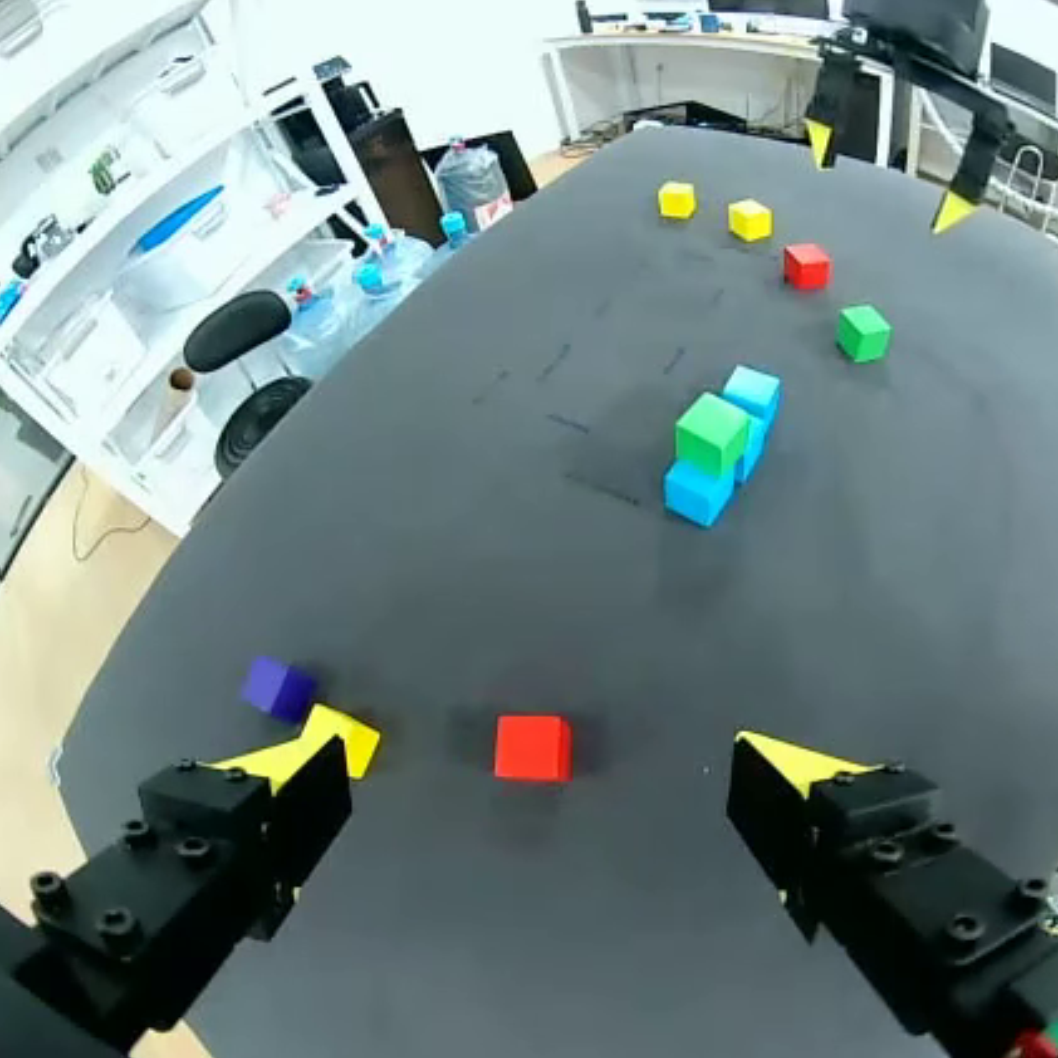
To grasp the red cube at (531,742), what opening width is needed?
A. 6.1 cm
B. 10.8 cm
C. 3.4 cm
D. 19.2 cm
C
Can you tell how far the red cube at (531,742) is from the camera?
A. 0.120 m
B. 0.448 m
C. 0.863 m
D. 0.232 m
D
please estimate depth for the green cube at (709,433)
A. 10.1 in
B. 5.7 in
A
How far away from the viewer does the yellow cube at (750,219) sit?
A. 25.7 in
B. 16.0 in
B
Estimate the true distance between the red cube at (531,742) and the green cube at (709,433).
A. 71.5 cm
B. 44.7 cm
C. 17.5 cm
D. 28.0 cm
C
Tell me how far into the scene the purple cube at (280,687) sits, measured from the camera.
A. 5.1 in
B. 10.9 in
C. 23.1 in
B
